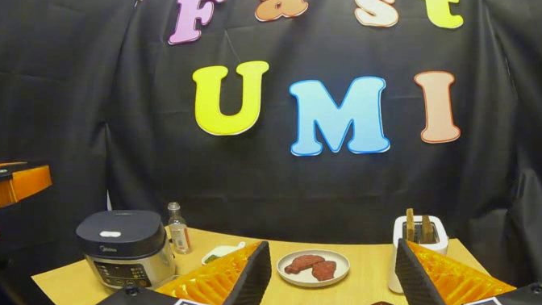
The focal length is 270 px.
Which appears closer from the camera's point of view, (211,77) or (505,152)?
(505,152)

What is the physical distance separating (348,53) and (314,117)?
326mm

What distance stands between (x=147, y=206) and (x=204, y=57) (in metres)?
0.832

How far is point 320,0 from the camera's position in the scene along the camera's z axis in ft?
3.152

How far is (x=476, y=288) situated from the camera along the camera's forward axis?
0.066 meters

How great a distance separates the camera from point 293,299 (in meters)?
0.517

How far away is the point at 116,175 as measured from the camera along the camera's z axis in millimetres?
1185

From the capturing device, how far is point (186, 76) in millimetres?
1101

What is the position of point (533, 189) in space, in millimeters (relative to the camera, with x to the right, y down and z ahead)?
(879, 175, 531)

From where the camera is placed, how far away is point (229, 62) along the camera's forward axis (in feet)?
3.449

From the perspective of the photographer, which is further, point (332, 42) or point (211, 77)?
point (211, 77)

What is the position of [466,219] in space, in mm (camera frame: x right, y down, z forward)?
(741, 325, 768)

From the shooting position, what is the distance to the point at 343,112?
3.014 feet

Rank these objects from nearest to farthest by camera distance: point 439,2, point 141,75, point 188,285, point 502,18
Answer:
point 188,285, point 502,18, point 439,2, point 141,75

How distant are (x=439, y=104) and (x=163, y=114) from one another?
1.185 metres

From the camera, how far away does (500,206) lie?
68.0cm

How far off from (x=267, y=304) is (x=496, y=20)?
1.442m

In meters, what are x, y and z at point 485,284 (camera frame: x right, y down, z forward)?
(0.083, 0.067, 0.065)

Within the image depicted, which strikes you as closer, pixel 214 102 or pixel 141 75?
pixel 214 102

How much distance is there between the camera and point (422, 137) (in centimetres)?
83.1

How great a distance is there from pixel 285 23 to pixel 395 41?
0.480 metres

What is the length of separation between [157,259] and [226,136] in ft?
2.084

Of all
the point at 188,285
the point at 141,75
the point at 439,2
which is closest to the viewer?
the point at 188,285
